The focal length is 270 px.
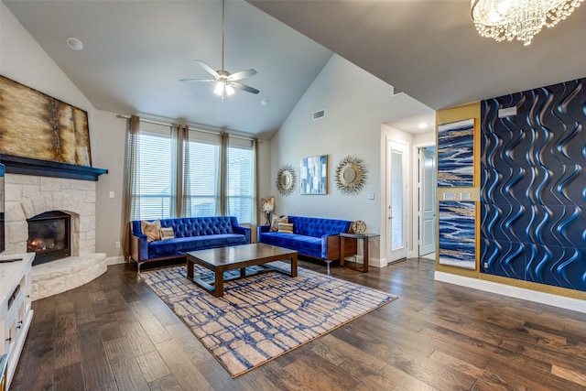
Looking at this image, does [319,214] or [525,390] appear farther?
[319,214]

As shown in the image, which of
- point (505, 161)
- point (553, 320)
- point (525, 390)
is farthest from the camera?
point (505, 161)

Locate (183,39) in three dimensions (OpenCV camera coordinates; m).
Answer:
(-1.73, -2.46, 4.21)

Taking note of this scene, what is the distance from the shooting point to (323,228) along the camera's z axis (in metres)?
5.48

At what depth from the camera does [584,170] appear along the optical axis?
2988 millimetres

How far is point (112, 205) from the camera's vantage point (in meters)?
5.04

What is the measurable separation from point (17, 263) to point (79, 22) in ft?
10.5

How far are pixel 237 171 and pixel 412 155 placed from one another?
410cm

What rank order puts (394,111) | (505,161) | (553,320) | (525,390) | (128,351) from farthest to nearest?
(394,111) → (505,161) → (553,320) → (128,351) → (525,390)

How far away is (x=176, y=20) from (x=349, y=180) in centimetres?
390

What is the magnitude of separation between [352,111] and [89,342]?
515 centimetres

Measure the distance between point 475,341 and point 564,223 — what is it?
1.95 metres

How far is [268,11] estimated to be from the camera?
75.2 inches

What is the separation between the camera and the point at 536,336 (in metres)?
2.44

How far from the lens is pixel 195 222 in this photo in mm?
5688

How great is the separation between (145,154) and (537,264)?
21.5 ft

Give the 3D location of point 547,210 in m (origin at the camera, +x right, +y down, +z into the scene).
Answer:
(3.04, 0.18, 3.20)

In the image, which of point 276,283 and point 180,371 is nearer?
point 180,371

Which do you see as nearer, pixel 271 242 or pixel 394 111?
pixel 394 111

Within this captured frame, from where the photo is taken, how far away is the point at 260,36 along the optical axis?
15.0 ft

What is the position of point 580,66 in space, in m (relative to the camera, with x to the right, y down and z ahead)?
(2.93, -1.31, 2.71)

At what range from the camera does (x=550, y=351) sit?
2.20 metres

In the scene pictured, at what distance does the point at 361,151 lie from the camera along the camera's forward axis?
5.19 m
